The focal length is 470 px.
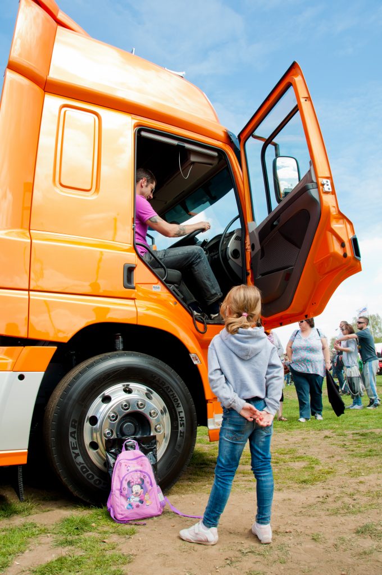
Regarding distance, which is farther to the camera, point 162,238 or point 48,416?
point 162,238

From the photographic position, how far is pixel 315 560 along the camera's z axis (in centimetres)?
219

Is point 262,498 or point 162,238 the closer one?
point 262,498

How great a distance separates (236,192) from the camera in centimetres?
425

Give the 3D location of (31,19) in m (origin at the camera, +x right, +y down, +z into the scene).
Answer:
(-1.09, -1.84, 3.24)

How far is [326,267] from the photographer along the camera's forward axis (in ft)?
12.5

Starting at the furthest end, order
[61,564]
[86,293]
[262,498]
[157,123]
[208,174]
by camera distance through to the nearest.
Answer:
1. [208,174]
2. [157,123]
3. [86,293]
4. [262,498]
5. [61,564]

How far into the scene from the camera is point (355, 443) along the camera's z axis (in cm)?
505

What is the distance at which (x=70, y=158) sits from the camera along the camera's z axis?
3.21 m

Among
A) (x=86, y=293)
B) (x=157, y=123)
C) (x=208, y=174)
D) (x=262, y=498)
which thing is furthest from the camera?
(x=208, y=174)

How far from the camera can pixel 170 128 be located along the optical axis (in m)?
3.77

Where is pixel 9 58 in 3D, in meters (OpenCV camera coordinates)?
(-1.18, -1.50, 3.08)

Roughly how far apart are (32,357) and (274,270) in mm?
2242

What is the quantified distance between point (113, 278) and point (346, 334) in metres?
8.01

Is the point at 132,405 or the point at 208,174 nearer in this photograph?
the point at 132,405

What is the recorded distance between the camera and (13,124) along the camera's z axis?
9.96 feet

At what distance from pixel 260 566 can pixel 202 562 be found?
0.28 m

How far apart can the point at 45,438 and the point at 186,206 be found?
113 inches

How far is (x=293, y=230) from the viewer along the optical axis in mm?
3979

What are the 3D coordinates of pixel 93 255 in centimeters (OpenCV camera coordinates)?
(-64, -21, 311)

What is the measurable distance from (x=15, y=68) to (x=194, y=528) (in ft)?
9.89

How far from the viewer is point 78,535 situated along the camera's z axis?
2.51 meters

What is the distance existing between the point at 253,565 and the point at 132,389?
1.34 meters
